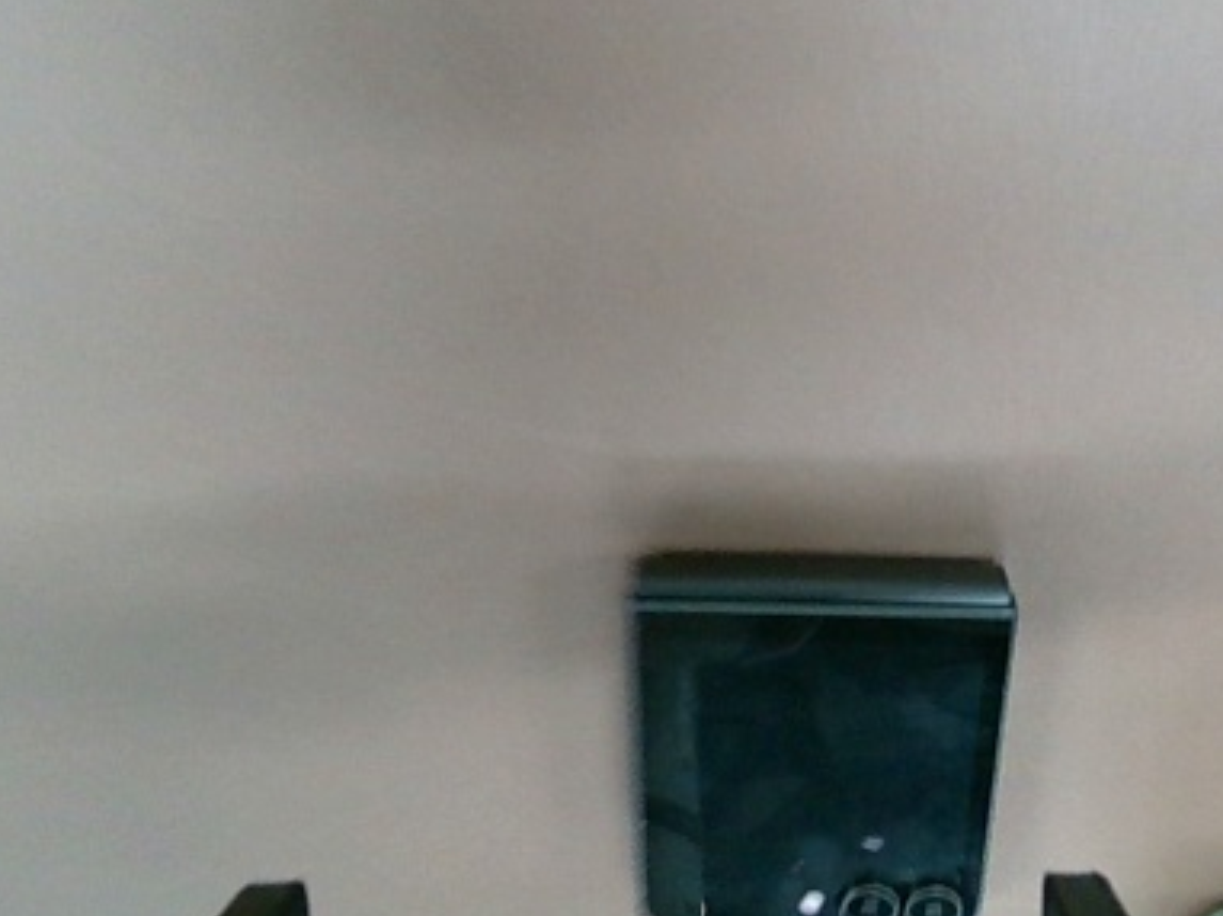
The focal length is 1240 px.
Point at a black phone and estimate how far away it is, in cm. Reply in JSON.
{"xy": [821, 690], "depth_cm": 23.6}
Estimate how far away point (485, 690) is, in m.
0.256
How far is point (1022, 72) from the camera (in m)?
0.207
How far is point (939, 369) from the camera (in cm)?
22.8
